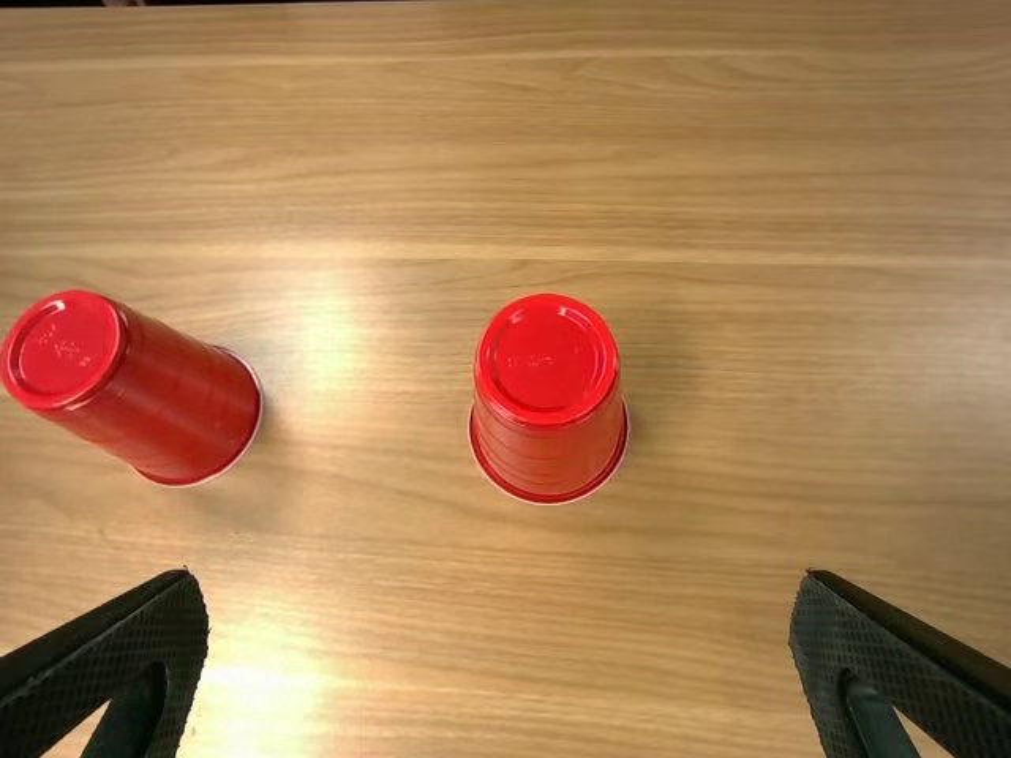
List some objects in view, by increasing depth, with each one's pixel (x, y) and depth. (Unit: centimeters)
- red plastic cup: [548, 424]; 25.8 cm
- red plastic cup: [180, 409]; 33.2 cm

